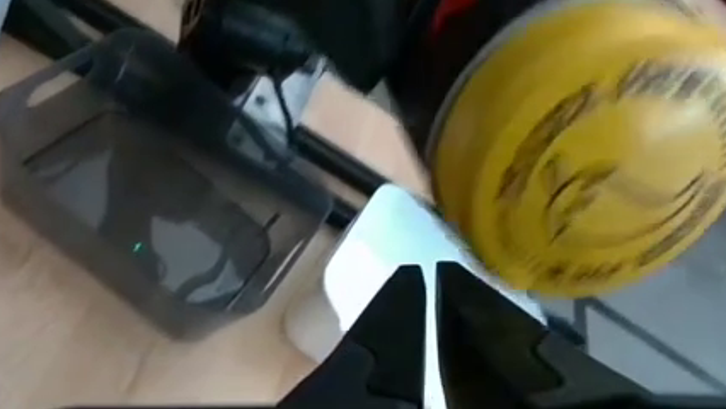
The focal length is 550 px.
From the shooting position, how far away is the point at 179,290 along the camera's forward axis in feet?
1.301

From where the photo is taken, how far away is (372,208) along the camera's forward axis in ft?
1.455

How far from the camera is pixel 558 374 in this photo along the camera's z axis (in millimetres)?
65

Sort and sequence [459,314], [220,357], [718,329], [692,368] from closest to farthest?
1. [459,314]
2. [220,357]
3. [692,368]
4. [718,329]

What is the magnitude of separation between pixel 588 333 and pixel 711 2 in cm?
196.7

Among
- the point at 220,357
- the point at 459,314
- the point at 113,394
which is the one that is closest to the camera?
the point at 459,314

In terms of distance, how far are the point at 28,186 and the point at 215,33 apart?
149 millimetres

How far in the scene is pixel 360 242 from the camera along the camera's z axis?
423mm

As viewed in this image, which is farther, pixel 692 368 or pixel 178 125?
pixel 692 368

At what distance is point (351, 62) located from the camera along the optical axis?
119mm

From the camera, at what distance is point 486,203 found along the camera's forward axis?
9.9 centimetres

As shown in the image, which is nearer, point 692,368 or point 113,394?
point 113,394

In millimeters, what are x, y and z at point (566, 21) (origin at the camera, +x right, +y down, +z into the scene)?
(34, -31, 92)

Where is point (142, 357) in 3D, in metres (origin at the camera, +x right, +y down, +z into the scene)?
(-0.144, 0.099, 0.365)

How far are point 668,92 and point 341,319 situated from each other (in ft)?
1.046

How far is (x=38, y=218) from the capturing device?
1.148 feet

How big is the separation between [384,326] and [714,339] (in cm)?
321.2

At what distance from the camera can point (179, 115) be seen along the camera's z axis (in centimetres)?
44.0

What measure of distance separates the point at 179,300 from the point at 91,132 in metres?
0.167

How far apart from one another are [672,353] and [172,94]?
102.31 inches

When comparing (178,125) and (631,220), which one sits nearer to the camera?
(631,220)

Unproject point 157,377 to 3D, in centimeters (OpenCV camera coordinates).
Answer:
(-13.4, 11.2, 36.4)

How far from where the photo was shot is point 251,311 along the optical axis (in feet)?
1.134
